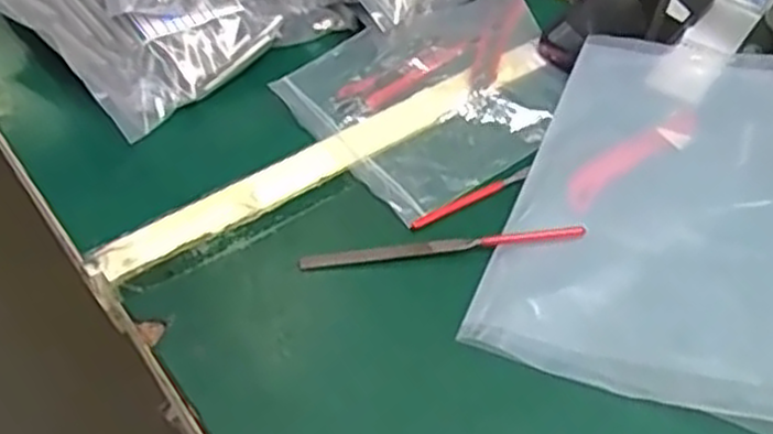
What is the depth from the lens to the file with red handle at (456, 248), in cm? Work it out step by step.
Opposite edges: (299, 266), (585, 230)
Physical size parallel to the image plane: about 15.8 cm
Size in pixels = sqrt((585 - 299)^2 + (266 - 230)^2) = 288 px
Focal length: about 830 px
Distance = focal length * physical size / size in pixels = 830 * 15.8 / 288 = 45.5 cm
